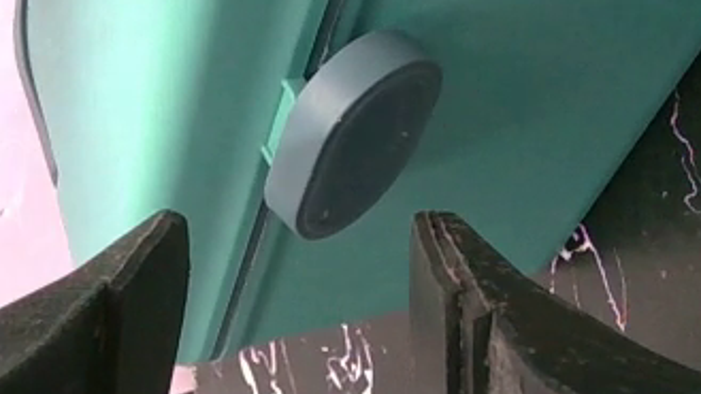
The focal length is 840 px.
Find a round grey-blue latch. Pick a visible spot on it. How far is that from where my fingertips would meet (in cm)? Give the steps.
Where the fingertips would meet: pixel (296, 226), depth ~ 14.9 cm
Round grey-blue latch: pixel (352, 128), depth ~ 15.6 cm
Ahead = object depth - fingertip depth = 15.6 - 14.9 = 0.7 cm
Right of the fingertips ~ 1.0 cm
Down from the fingertips ~ -1.7 cm
Distance = sqrt(ahead**2 + right**2 + down**2) = sqrt(0.7**2 + 1.0**2 + (-1.7)**2) = 2.1 cm
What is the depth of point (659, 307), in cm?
25.3
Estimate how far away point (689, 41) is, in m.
0.22
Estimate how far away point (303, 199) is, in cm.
16.2
